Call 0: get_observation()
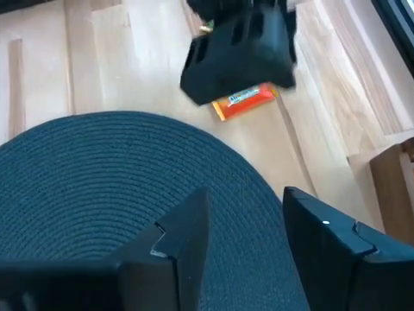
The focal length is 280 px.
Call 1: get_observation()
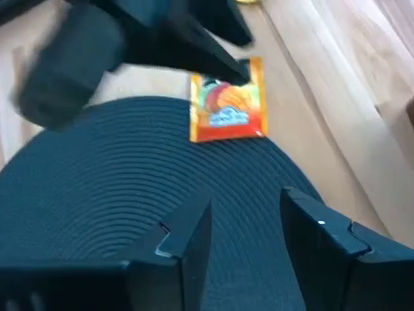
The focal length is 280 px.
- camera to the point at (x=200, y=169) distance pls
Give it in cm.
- about 24.0 centimeters
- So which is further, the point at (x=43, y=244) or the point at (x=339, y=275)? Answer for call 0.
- the point at (x=43, y=244)
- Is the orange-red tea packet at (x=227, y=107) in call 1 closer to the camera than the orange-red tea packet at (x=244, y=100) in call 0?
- yes
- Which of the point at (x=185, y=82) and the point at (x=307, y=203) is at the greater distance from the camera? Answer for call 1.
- the point at (x=185, y=82)
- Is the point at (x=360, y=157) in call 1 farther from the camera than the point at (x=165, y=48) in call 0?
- no
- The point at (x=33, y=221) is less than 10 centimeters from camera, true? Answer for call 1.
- no
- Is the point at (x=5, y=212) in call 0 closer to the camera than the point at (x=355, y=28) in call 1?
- no
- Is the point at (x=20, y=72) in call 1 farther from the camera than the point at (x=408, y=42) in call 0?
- yes
